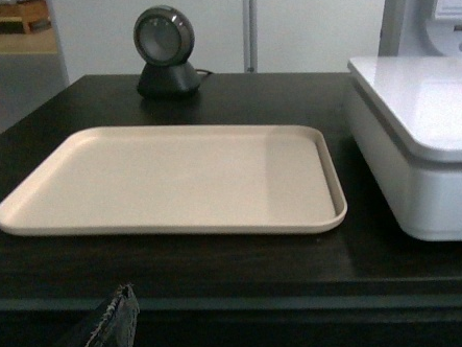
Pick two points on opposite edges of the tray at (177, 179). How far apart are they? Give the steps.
Physical size ≈ 30.6 cm
Opposite edges: (23, 180), (337, 179)
Size in pixels = √((337 − 23)² + (180 − 179)²) = 314 px
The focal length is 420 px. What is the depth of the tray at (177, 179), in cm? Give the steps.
Distance = focal length × physical size / size in pixels = 420 × 30.6 / 314 = 40.9 cm
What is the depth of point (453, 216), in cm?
30.2
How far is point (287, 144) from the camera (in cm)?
49.9
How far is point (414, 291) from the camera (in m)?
0.30
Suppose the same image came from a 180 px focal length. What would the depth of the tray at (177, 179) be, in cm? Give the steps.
Distance = focal length × physical size / size in pixels = 180 × 30.6 / 314 = 17.5 cm
